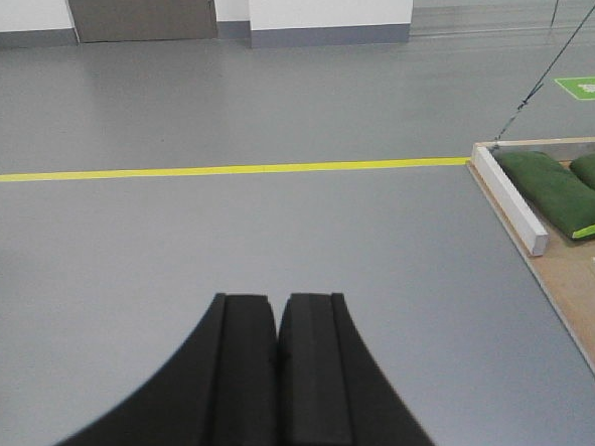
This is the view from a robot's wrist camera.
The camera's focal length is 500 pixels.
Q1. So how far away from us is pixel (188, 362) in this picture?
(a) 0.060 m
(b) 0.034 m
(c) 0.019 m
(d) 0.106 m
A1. d

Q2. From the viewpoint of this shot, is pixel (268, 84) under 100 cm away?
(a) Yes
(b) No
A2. b

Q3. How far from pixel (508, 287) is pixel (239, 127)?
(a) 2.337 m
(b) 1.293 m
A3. b

